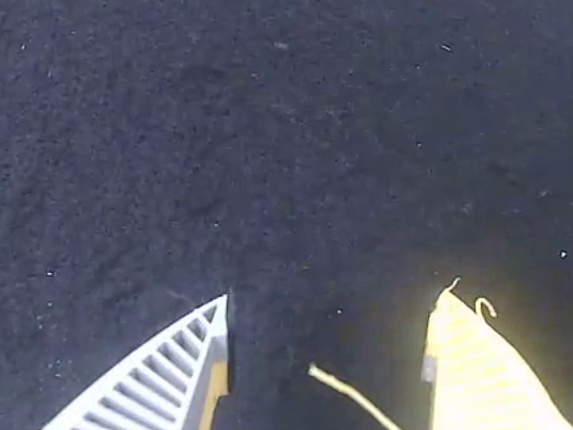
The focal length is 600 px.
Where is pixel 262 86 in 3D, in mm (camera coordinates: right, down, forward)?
(-9, -49, 231)

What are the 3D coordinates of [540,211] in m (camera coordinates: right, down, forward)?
(0.090, -0.001, 0.212)

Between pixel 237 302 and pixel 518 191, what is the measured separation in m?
0.11

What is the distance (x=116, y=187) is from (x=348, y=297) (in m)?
0.09

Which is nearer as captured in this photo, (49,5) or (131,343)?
(131,343)

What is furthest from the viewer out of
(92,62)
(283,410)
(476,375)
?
(92,62)

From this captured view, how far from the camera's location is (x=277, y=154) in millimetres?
214

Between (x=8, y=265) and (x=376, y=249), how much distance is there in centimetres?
11.6

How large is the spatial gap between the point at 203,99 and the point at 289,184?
0.05 metres

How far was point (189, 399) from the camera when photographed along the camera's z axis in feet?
0.35

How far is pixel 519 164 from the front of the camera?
0.22 m

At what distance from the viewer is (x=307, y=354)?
18.1 cm

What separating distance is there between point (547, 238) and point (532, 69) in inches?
3.05

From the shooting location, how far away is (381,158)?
0.715 feet

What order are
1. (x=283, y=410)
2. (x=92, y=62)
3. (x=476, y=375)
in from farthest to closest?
(x=92, y=62)
(x=283, y=410)
(x=476, y=375)

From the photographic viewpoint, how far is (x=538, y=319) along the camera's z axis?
192 millimetres

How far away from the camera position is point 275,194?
8.10 inches

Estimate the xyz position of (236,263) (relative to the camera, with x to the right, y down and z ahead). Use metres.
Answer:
(-0.016, 0.015, 0.193)

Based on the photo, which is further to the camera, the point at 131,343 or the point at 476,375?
the point at 131,343

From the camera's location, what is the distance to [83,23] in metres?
0.24

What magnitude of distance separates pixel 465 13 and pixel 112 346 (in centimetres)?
19.6

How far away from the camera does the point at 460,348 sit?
118mm
